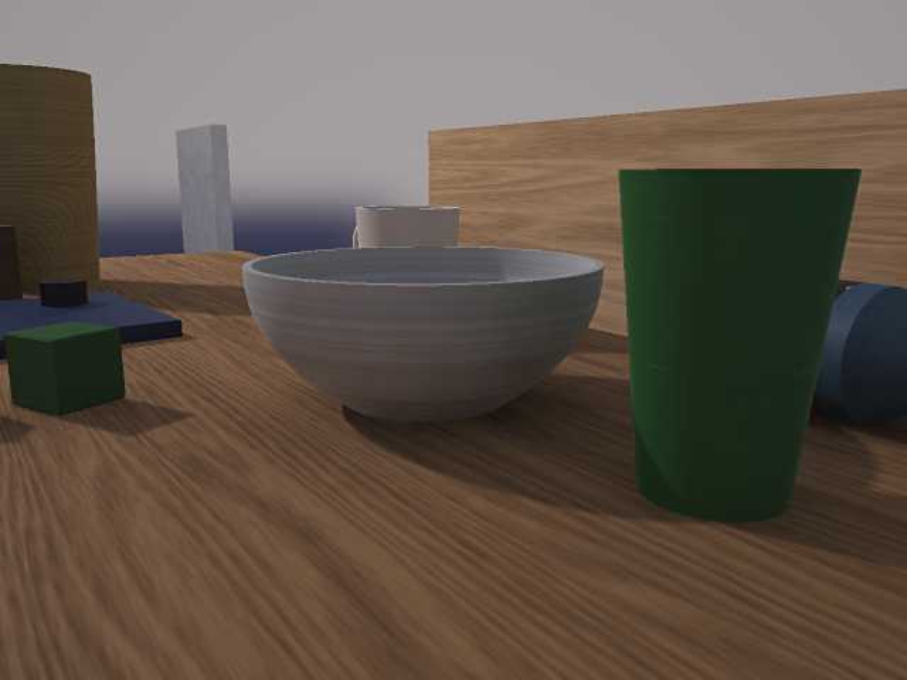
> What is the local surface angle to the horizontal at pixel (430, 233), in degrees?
87 deg
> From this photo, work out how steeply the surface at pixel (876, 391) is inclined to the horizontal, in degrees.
70 deg
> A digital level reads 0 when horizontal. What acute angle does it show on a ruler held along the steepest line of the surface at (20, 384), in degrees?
90 deg
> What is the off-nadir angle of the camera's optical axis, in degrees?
78 deg
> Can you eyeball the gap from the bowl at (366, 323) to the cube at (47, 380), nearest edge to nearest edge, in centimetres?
6 centimetres
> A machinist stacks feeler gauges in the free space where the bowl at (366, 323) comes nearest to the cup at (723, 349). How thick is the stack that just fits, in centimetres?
4 centimetres
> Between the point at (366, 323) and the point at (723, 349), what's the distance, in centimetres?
12 centimetres
